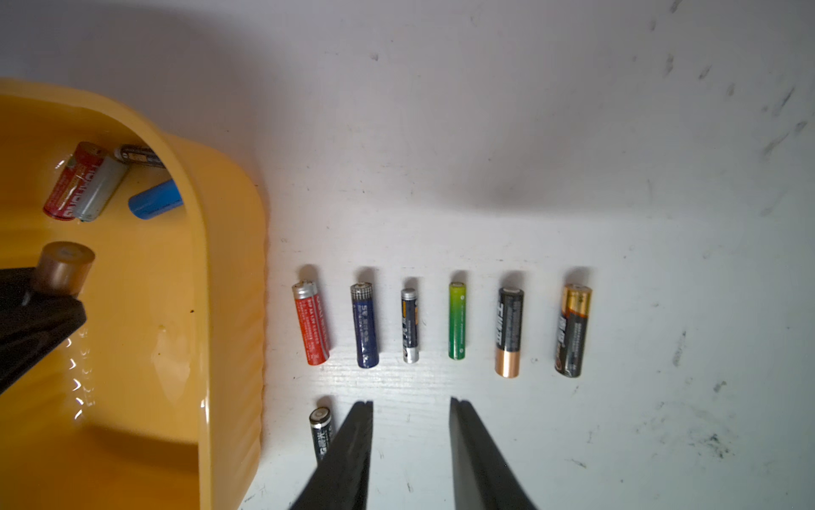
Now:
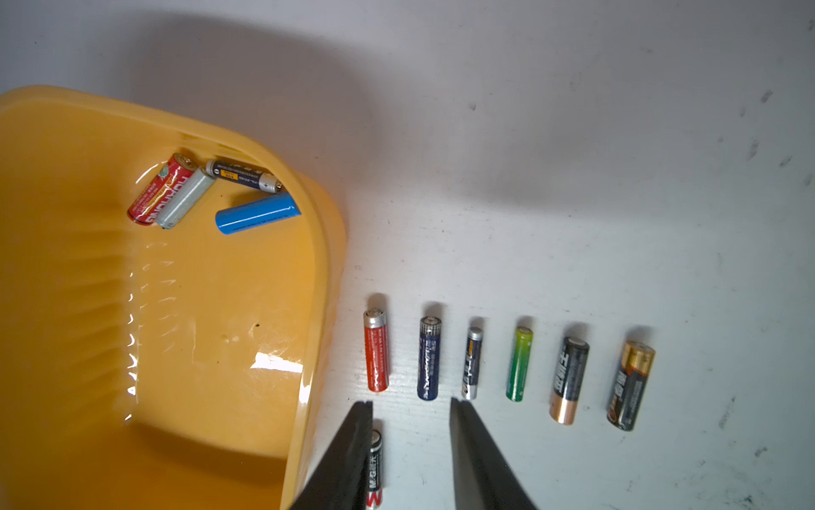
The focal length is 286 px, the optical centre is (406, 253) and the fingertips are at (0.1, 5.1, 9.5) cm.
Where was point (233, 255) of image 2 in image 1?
[154, 241]
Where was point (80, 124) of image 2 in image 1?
out of view
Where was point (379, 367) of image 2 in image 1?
[314, 339]
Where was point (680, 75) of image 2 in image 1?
out of view
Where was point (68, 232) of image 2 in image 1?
out of view
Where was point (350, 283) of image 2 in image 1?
[279, 258]
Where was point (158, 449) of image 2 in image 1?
[113, 449]
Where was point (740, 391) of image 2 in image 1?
[690, 325]
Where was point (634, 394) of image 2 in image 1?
[575, 337]
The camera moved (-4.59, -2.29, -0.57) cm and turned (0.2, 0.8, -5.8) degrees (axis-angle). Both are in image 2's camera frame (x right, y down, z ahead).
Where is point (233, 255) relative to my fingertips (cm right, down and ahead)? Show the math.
In image 1: (154, 241)
Lens distortion: small
Without the rotation = (154, 241) rotated by (-0.2, -0.8, 5.8) degrees = (149, 216)
Shift in x = 149 - 233 = -84 px
Pixels from centre = 149 - 406 = -257 px
Depth = (focal length * move right - pixels from centre * move ahead) / shift = (286 * (-4.59) - (-257) * (-0.57)) / (-84) = (-1312.74 - 146.49) / (-84) = -1459.23 / (-84) = 17.4 cm
Right of the camera = (x - centre x) * depth / focal length = (233 - 406) * 17.4 / 286 = -10.5 cm
Down from the camera = (y - centre y) * depth / focal length = (255 - 253) * 17.4 / 286 = 0.1 cm
From the fingertips = (right, down, depth) - fingertips = (-10.5, 0.1, 17.4) - (0.1, 5.1, 9.5) = (-10.6, -5.0, 7.9) cm
Would closing now pinch that exact spot? no
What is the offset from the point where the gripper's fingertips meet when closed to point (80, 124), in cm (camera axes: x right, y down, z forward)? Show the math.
In image 1: out of view, so can't triangulate
Estimated depth ~ 13.3 cm
Right of the camera ~ -15.3 cm
Down from the camera ~ -5.6 cm
From the fingertips = (right, down, depth) - fingertips = (-15.3, -5.6, 13.3) - (0.1, 5.1, 9.5) = (-15.4, -10.7, 3.8) cm
Would closing now pinch that exact spot? no
